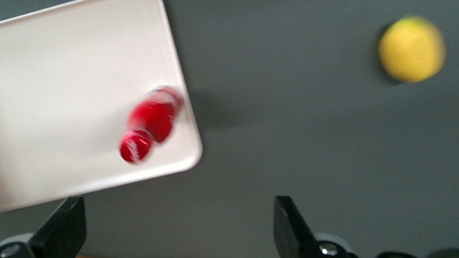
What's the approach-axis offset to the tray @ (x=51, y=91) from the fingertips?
301 mm.

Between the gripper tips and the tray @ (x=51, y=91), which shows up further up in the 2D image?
The tray @ (x=51, y=91).

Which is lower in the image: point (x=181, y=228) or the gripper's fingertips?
Point (x=181, y=228).

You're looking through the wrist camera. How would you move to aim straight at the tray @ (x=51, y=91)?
Left 197 mm, up 15 mm.

